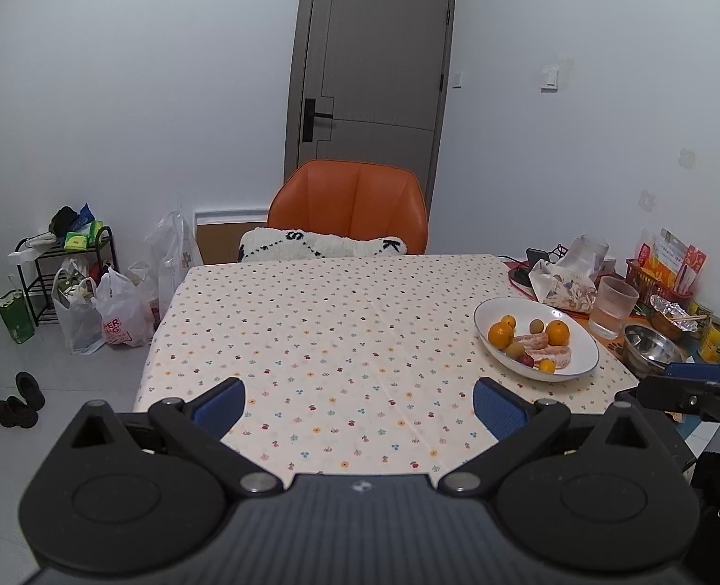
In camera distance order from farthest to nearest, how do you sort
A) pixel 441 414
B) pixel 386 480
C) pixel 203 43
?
pixel 203 43 > pixel 441 414 > pixel 386 480

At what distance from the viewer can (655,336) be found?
1.560ft

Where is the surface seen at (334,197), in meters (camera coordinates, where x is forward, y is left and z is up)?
(1.039, 0.080, 0.292)

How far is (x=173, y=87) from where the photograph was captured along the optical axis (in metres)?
1.348

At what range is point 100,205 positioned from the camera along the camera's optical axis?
1.477 m

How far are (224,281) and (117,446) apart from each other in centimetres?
56.9

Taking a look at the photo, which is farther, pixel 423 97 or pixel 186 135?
pixel 423 97

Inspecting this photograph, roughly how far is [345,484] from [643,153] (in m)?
1.201

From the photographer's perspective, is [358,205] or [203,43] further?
[203,43]

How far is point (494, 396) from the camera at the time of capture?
0.382 ft

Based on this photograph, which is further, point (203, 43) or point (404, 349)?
point (203, 43)

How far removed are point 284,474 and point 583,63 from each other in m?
1.457

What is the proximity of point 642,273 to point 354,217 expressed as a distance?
875 mm

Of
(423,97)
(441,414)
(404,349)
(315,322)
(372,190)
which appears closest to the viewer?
(441,414)

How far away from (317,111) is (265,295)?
57.02 inches

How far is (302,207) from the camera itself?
3.366 feet

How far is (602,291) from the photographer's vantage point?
0.532m

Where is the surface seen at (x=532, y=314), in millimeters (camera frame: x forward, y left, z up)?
(539, -294, -37)

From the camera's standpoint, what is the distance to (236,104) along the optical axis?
4.948 ft

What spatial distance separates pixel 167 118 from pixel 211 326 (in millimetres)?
1542

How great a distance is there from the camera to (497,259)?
32.60 inches

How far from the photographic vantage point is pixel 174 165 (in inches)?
60.91

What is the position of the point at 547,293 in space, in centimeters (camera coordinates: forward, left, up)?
(58.7, -35.4, -0.1)
